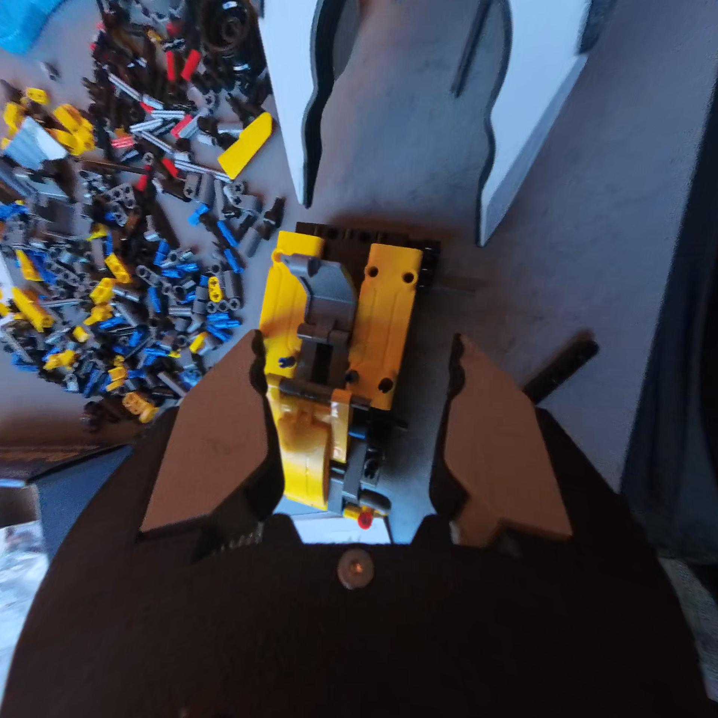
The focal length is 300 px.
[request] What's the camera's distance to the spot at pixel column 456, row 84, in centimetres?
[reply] Estimated at 14.6 centimetres.
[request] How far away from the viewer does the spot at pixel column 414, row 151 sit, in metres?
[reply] Somewhere near 0.157 metres.
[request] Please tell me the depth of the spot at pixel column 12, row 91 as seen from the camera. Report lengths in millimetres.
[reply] 203 millimetres from the camera.
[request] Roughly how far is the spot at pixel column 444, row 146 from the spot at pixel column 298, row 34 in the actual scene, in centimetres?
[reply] approx 8.2 centimetres
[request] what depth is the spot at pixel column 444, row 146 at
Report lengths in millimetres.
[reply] It's 154 millimetres away.
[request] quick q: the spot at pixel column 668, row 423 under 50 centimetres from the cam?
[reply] Yep
